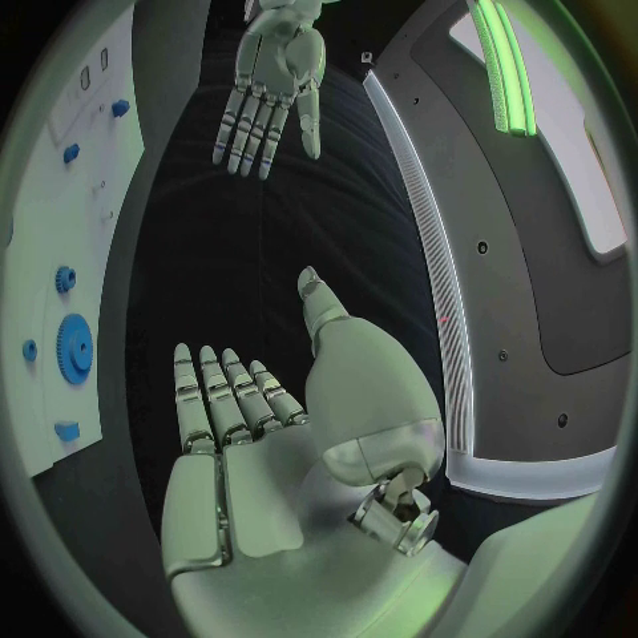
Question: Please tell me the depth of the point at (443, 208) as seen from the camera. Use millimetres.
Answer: approximately 1155 millimetres

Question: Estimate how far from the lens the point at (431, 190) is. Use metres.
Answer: approximately 1.244 metres

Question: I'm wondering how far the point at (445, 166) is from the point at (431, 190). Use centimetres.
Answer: approximately 22.8 centimetres

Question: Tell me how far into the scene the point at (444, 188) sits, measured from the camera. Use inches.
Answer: approximately 44.3 inches

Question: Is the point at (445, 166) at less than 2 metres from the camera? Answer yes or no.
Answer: yes

